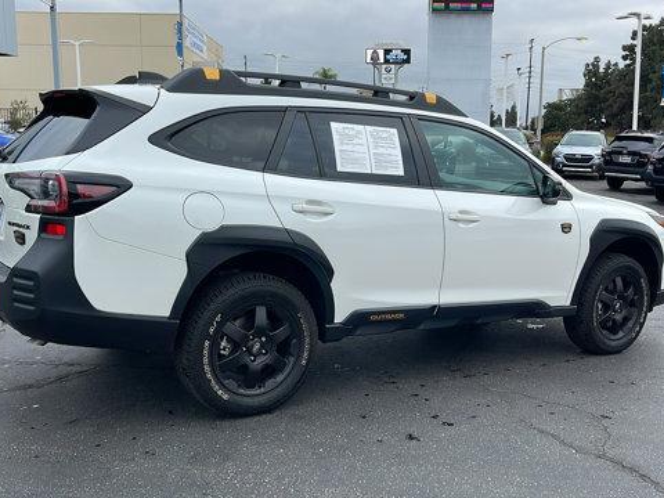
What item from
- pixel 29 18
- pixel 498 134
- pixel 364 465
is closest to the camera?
pixel 364 465

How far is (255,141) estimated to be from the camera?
13.4ft

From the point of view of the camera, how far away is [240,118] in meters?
4.08

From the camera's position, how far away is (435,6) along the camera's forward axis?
32103 millimetres

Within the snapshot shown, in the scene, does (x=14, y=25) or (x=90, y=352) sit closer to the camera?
(x=90, y=352)

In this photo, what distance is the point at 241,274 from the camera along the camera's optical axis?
4014mm

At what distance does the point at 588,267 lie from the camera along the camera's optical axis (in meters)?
5.19

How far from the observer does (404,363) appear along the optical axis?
5185 millimetres

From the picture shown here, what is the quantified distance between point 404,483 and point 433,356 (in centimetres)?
196

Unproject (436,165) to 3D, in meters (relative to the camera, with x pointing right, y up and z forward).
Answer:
(0.64, 0.51, 4.60)

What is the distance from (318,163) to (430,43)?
2980 centimetres

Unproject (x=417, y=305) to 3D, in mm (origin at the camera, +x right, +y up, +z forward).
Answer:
(505, -333, 4482)

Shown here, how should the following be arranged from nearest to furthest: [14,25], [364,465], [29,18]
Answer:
[364,465] → [14,25] → [29,18]

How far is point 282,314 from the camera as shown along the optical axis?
4.12 meters

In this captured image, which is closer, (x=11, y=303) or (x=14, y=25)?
(x=11, y=303)

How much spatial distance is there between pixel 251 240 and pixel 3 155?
162 centimetres

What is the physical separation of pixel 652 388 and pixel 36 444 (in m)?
3.63

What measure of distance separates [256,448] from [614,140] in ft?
62.8

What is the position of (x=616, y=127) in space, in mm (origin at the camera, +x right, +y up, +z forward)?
(25778, 10977, 68237)

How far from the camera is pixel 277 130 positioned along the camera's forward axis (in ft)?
13.7

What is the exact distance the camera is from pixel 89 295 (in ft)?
11.8

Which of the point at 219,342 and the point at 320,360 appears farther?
the point at 320,360

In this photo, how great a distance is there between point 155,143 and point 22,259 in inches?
33.4
